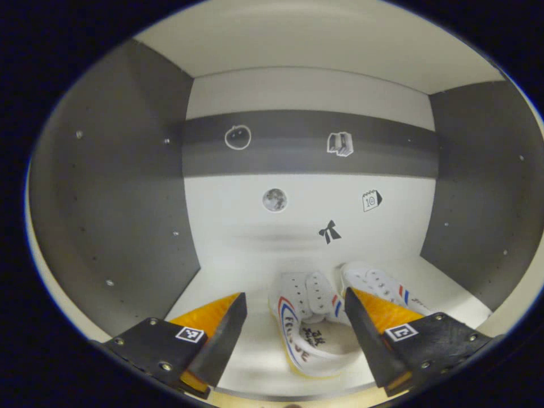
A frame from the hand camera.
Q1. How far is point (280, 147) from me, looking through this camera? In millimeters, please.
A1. Somewhere near 271 mm.

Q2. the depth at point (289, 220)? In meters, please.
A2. The camera is 0.302 m from point (289, 220).

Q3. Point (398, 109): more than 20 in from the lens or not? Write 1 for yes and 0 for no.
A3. 0

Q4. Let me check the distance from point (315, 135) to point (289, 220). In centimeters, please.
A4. Roughly 16.5 cm.

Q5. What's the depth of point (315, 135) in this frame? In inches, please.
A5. Maybe 10.3 in.

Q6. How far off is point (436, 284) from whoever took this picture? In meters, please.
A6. I'd estimate 0.198 m.

